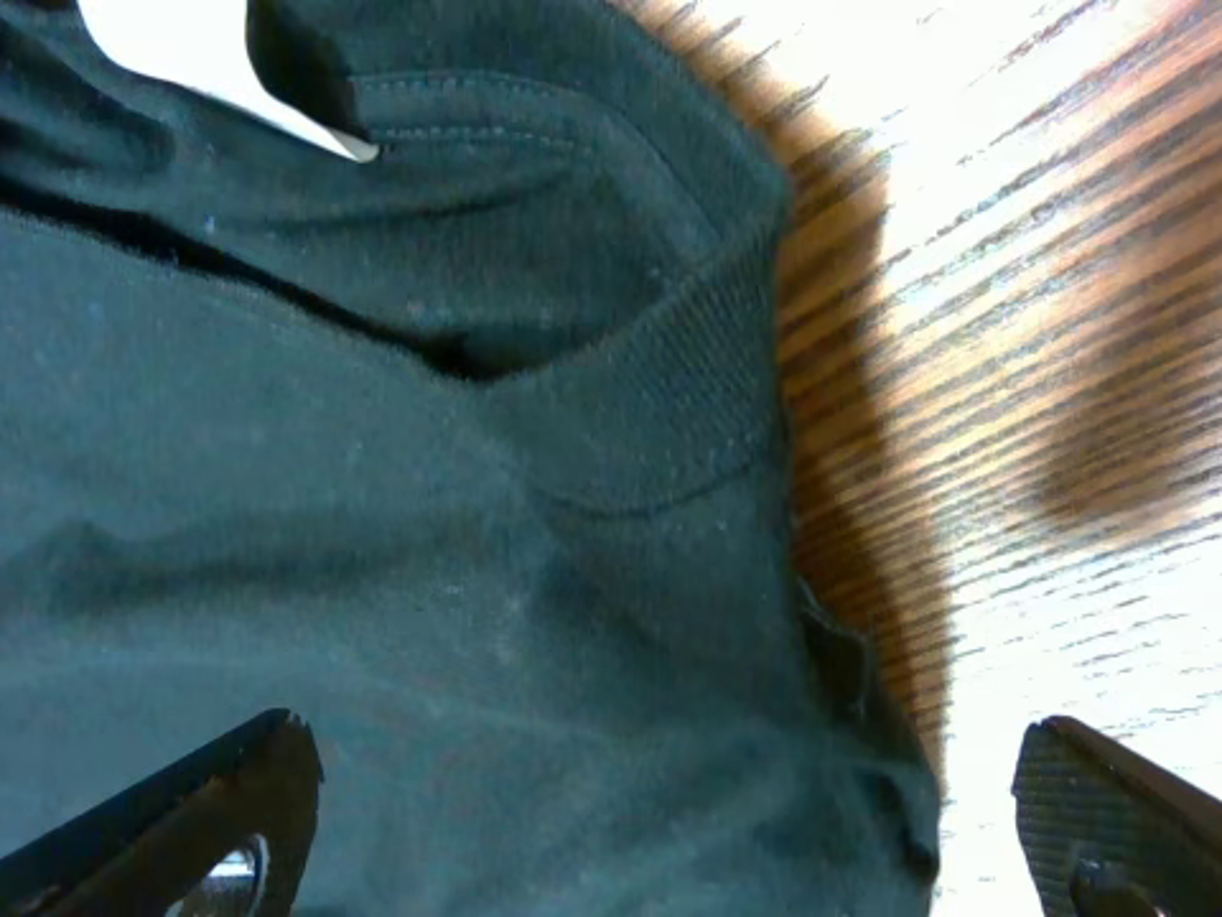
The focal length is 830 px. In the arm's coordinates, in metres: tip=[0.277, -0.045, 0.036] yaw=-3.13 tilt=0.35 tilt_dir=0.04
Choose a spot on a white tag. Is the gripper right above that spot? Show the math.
White tag: pixel (176, 39)
Going straight down, the gripper lands at: (740, 603)
Offset right in the image: about -0.086 m
Offset up in the image: about 0.076 m
Image right, in the arm's axes = (cos(yaw), sin(yaw)) = (cos(-3.13), sin(-3.13)) = (-1.000, -0.012)
Image up, in the arm's axes = (-sin(yaw), cos(yaw)) = (0.012, -1.000)
Move = offset right * image right + offset up * image up = -0.086 * (-1.000, -0.012) + 0.076 * (0.012, -1.000) = (0.087, -0.075) m
Target = tip + move = (0.277, -0.045) + (0.087, -0.075) = (0.364, -0.120) m
Distance to move = sqrt(0.087^2 + (-0.075)^2) = 0.115 m
Lined up (within 0.02 m)? 0.115 >= 0.02, so no
